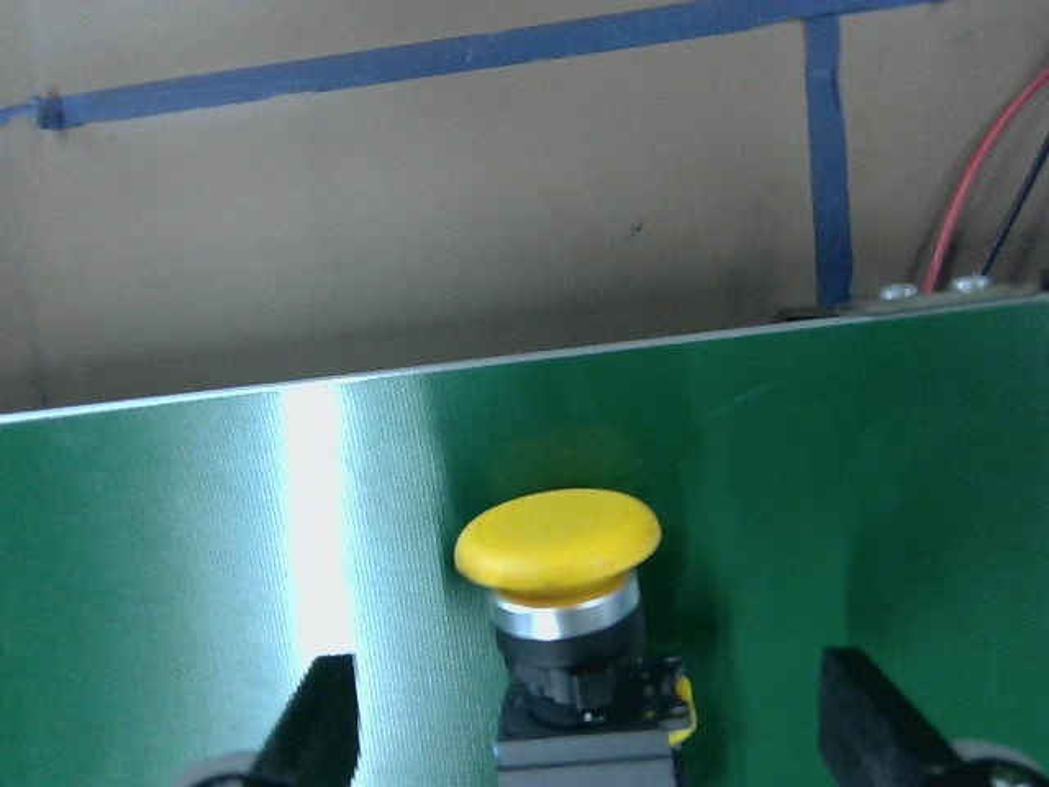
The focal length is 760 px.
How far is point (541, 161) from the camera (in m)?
0.229
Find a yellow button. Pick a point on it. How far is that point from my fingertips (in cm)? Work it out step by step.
Where the fingertips would meet: at (583, 668), depth ≈ 16.0 cm
Yellow button: at (559, 548), depth ≈ 14.5 cm
Ahead = object depth − fingertip depth = 14.5 − 16.0 = -1.5 cm
Right of the fingertips ≈ -0.6 cm
Down from the fingertips ≈ -2.8 cm
Straight-line distance = √(ahead² + right² + down²) = √((-1.5)² + (-0.6)² + (-2.8)²) = 3.2 cm
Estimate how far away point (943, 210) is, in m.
0.217
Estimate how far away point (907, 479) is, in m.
0.157
